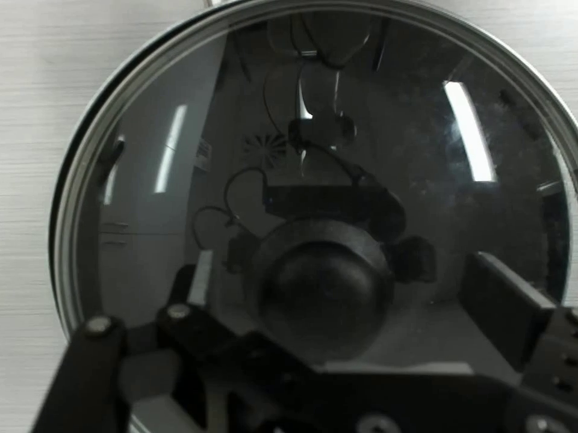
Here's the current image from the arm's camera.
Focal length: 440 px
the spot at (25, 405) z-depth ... 34.4 centimeters
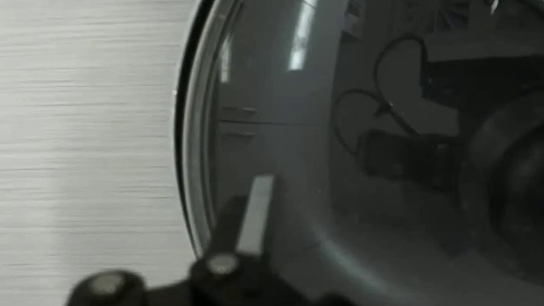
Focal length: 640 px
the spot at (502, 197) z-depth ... 16.4 centimeters
